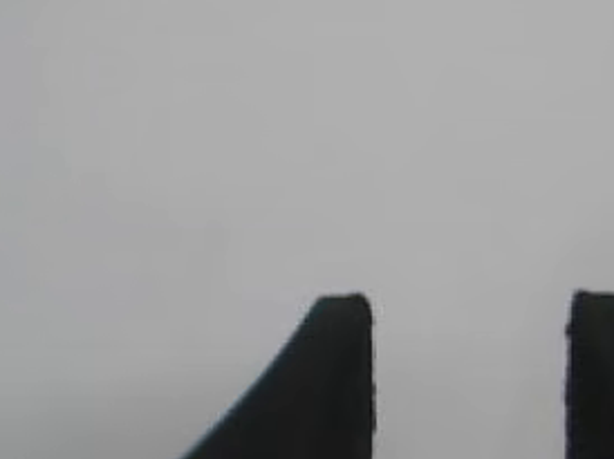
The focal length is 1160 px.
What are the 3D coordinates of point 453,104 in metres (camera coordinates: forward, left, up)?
(0.297, -0.038, 0.032)

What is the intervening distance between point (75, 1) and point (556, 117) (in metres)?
0.147

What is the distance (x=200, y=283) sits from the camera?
0.869 feet

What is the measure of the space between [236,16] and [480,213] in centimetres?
10.4

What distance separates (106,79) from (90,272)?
0.071 metres

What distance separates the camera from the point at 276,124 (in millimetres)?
298

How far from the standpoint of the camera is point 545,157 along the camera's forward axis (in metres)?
0.280

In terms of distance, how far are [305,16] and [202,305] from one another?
0.345ft

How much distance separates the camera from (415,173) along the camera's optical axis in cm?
28.0

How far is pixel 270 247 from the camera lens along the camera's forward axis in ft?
0.887

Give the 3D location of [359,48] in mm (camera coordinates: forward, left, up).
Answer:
(317, -14, 50)

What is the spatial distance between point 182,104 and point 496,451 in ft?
0.430

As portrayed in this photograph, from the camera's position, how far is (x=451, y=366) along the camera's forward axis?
0.240 m

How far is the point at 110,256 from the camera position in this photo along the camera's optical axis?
0.892 ft

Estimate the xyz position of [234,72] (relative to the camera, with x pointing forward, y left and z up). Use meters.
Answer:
(0.313, 0.019, 0.042)

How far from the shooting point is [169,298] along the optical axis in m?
0.262

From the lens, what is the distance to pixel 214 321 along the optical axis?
0.846ft
